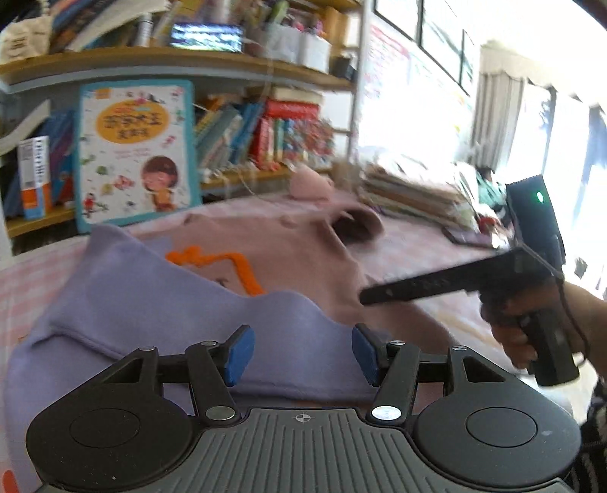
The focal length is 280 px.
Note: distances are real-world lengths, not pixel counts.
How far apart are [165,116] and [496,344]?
626 mm

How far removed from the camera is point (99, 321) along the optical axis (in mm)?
202

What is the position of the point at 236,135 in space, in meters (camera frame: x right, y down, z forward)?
(-0.169, -0.314, 0.642)

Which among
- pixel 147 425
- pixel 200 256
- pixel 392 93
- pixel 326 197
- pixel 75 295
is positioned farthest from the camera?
pixel 392 93

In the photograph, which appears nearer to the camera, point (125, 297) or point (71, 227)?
point (125, 297)

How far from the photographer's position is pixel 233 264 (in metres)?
0.317

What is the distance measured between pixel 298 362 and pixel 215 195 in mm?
491

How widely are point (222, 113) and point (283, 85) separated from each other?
0.695ft

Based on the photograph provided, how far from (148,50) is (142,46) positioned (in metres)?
0.045

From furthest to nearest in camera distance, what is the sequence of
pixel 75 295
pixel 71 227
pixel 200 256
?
pixel 71 227 → pixel 200 256 → pixel 75 295

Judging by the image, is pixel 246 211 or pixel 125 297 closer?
pixel 125 297

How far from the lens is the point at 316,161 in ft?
2.697

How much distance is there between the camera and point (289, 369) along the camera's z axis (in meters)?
0.184

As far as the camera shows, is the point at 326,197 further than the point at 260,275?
Yes

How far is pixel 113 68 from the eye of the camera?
0.377 m

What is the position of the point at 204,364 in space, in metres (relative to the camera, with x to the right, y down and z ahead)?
(-0.031, 0.032, 0.081)

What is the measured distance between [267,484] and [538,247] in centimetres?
22.0

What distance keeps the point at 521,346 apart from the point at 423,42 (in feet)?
7.039

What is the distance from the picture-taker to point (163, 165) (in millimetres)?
457

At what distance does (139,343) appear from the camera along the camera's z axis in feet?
0.640

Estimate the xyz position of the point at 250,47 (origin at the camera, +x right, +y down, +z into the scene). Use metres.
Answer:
(-0.119, -0.469, 0.483)

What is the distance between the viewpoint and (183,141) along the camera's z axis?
477mm

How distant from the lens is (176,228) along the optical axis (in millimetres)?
387
